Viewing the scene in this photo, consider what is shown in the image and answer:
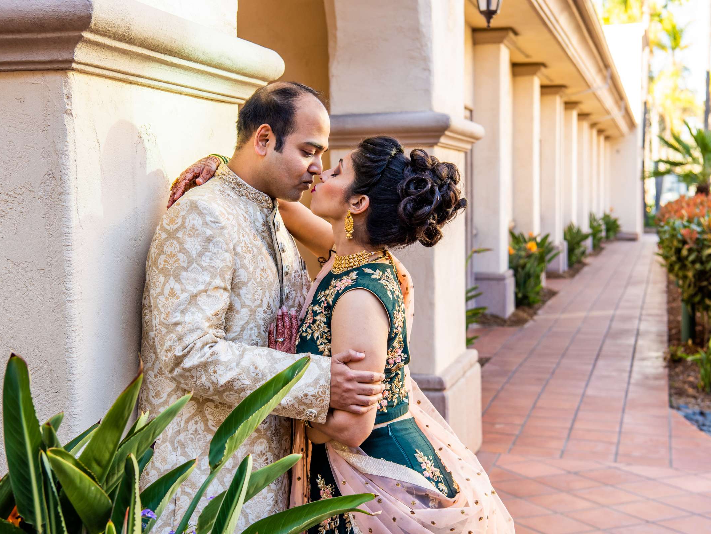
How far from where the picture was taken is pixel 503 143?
954 centimetres

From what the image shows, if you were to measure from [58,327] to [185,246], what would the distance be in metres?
0.34

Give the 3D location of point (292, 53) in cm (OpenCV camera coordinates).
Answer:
(-43, -144, 506)

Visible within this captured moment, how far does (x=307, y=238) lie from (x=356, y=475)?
912 mm

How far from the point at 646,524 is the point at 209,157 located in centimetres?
286

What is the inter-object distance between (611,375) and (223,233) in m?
5.61

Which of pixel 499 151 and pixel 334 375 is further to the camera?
pixel 499 151

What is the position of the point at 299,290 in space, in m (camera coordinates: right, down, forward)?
(-0.17, 0.07, 2.25)

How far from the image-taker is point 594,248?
19.6 m

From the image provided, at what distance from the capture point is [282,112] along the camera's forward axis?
202 cm

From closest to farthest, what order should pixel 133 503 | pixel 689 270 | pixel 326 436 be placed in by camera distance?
pixel 133 503 → pixel 326 436 → pixel 689 270

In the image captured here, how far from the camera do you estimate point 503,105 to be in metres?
9.51

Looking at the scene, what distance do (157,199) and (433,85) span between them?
220 cm

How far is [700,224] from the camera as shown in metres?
6.85

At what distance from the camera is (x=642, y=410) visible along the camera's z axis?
18.5ft

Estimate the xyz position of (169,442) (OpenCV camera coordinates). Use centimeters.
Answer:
(-48, 45, 194)

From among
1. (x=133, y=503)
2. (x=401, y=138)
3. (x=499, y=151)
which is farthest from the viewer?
(x=499, y=151)

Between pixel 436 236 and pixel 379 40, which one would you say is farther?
pixel 379 40

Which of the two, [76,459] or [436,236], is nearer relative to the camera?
[76,459]

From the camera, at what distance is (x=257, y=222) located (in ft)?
6.87

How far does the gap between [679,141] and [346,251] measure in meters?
18.2

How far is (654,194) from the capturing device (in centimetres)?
4633

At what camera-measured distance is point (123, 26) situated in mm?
1678
